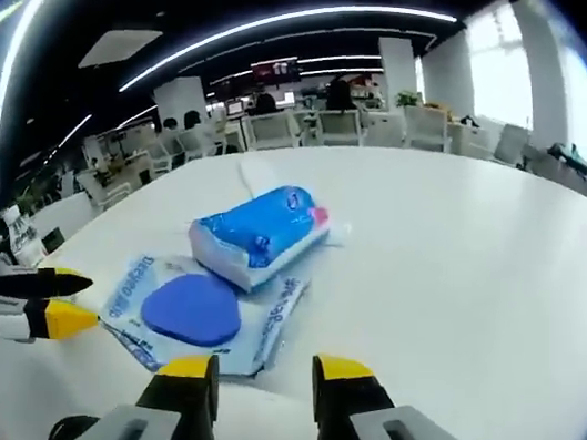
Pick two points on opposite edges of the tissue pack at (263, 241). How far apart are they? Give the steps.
True span ~ 7.7 cm
Edges: (247, 202), (276, 273)
Apparent span = sqrt((276 - 247)**2 + (273 - 202)**2) = 77 px
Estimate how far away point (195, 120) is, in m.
2.957
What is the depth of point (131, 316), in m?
0.223
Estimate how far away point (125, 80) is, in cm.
326.1
